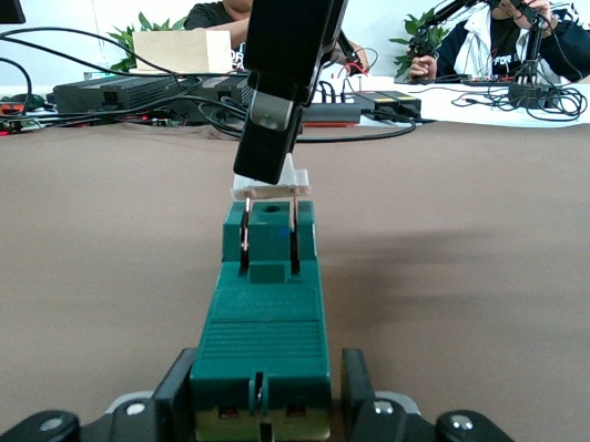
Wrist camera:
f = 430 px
Looking at this photo, would you say the tabletop at (505, 288) is nearer to the camera than the load switch at (263, 337)?
(A) No
(B) Yes
-> (A)
Please tell me whether the spot at pixel (530, 155) or the spot at pixel (63, 125) is farther from the camera.
(A) the spot at pixel (63, 125)
(B) the spot at pixel (530, 155)
-> (A)
I wonder if the spot at pixel (72, 268) is further away from the camera than the spot at pixel (203, 178).
(A) No
(B) Yes
-> (A)
depth check: the spot at pixel (318, 312) beyond the spot at pixel (146, 275)?
(A) Yes
(B) No
-> (B)
